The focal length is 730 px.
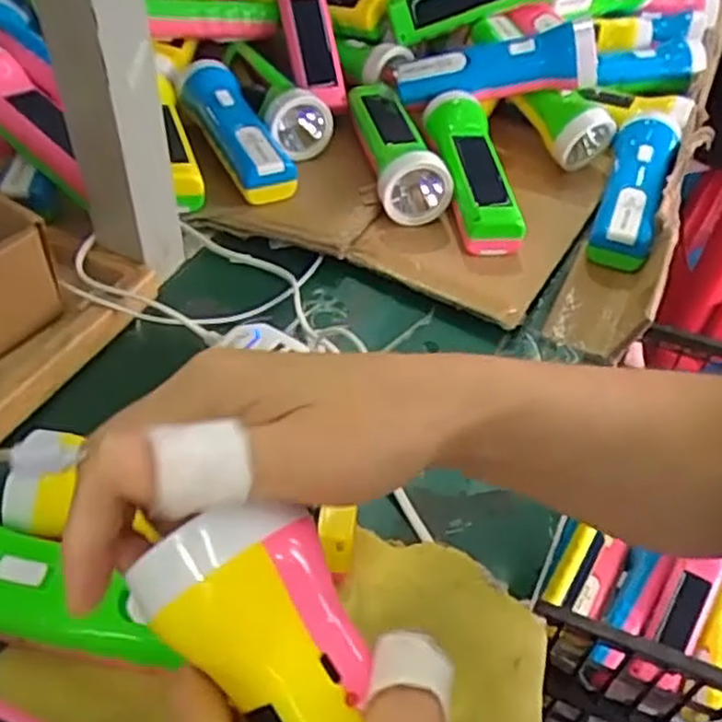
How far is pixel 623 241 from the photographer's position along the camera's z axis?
525 mm

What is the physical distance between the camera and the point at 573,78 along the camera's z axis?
1.908 feet

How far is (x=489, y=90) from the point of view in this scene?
23.80 inches

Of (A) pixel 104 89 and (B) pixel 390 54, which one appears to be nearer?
(A) pixel 104 89

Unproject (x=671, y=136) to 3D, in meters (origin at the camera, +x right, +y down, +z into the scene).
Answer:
(0.255, -0.184, 0.602)

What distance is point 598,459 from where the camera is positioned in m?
0.275

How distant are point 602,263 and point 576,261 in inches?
0.76

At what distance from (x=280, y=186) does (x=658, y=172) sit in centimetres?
29.3

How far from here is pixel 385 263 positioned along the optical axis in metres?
0.517

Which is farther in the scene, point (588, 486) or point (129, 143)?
point (129, 143)

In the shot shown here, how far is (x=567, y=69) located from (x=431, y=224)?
0.546 feet

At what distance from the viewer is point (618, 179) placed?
0.574 meters

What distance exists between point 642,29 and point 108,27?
0.577m

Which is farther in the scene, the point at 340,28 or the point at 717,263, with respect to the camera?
the point at 717,263

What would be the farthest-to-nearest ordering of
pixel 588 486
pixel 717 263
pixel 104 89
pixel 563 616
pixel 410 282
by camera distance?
1. pixel 717 263
2. pixel 563 616
3. pixel 410 282
4. pixel 104 89
5. pixel 588 486

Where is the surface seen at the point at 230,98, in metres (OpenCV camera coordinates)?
(-0.105, -0.212, 0.591)

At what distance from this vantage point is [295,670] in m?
0.190

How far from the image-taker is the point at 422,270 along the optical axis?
1.711 ft

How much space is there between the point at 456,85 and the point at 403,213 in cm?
13.7

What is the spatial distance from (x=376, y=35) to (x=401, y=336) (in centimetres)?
33.2

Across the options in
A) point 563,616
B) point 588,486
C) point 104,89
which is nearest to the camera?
point 588,486

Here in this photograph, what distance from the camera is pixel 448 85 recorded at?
60.6 cm

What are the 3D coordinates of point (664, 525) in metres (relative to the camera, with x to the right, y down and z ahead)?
(0.131, 0.071, 0.316)
